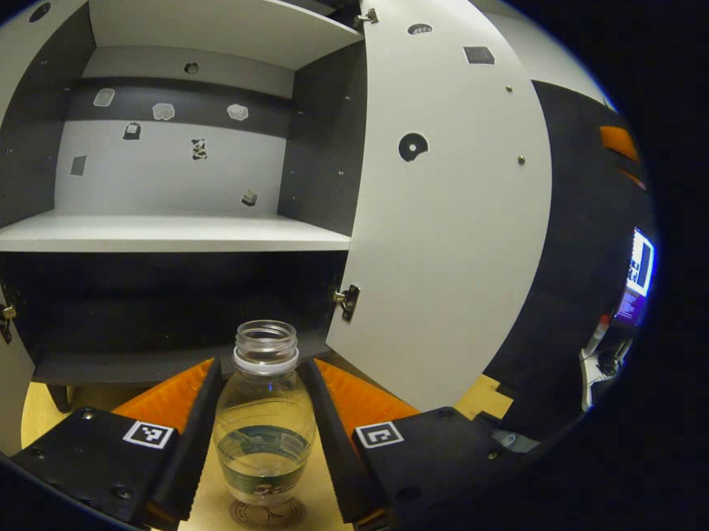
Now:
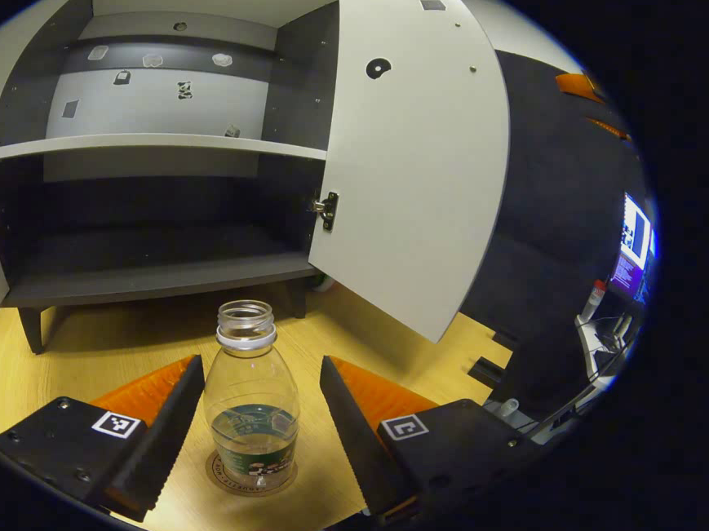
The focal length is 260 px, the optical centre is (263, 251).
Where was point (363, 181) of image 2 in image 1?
[388, 276]
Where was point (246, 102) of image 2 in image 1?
[263, 163]
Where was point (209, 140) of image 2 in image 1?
[231, 243]
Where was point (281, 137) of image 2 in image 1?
[300, 209]
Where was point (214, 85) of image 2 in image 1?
[229, 143]
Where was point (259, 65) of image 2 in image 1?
[277, 118]
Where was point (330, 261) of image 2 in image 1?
[347, 348]
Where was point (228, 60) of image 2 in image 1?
[244, 113]
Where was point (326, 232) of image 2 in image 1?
[345, 321]
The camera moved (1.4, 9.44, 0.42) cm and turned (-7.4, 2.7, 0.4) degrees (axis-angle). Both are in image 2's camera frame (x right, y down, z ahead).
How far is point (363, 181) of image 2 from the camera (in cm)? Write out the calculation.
Match in image 1: (388, 276)
Lens distortion: too large to triangulate
Depth by eye ≈ 28.9 cm
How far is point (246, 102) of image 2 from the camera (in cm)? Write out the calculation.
Match in image 1: (263, 163)
Lens distortion: too large to triangulate
Depth by eye ≈ 50.2 cm
